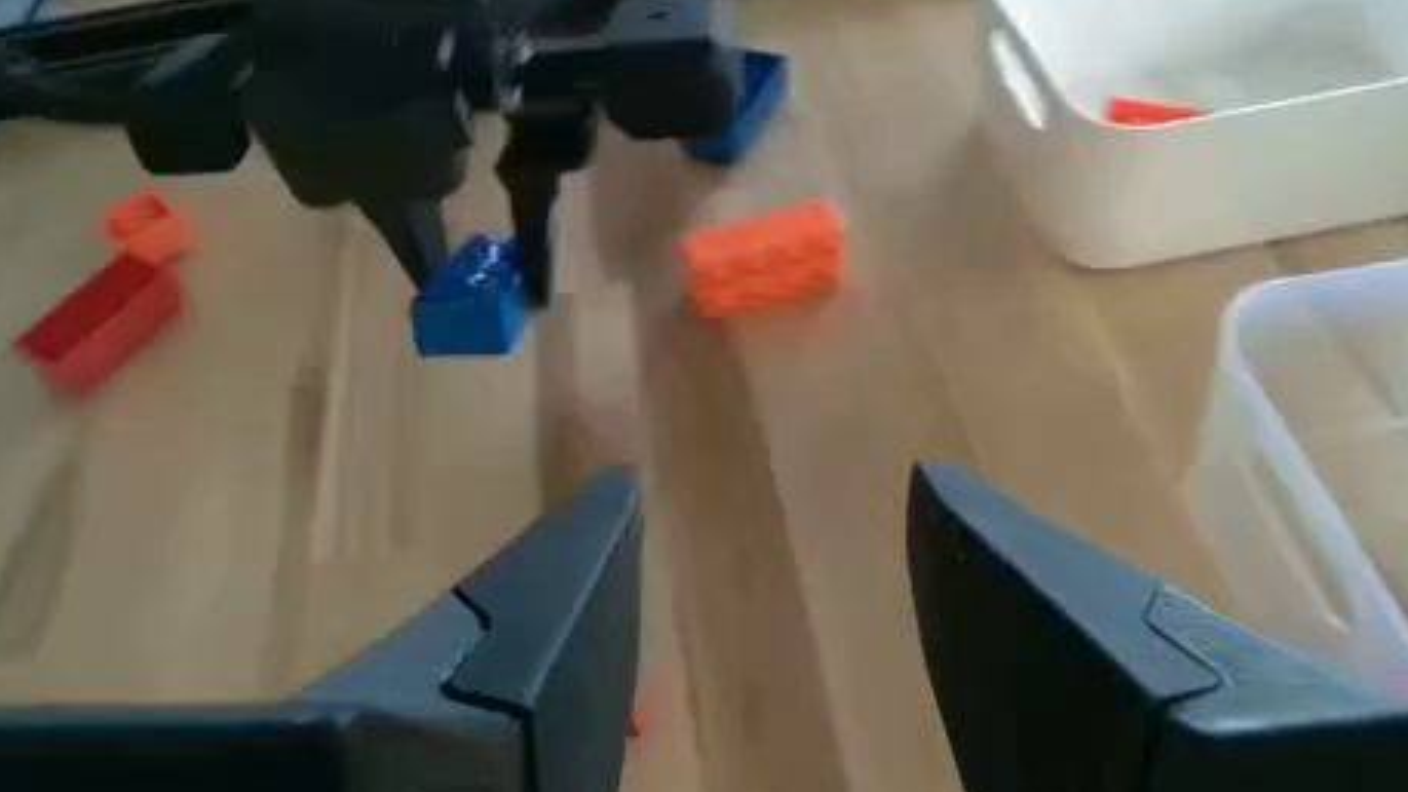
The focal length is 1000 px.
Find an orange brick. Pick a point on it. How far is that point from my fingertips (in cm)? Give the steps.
Where the fingertips would meet: pixel (787, 504), depth ≈ 10.9 cm
Orange brick: pixel (765, 254), depth ≈ 40.8 cm
Forward = object depth − fingertip depth = 40.8 − 10.9 = 29.9 cm
Right of the fingertips ≈ 2.0 cm
Down from the fingertips ≈ -5.1 cm
Distance = √(forward² + right² + down²) = √(29.9² + 2.0² + (-5.1)²) = 30.4 cm
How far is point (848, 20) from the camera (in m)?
0.559
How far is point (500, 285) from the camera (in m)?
0.337
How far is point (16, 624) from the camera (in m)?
0.360
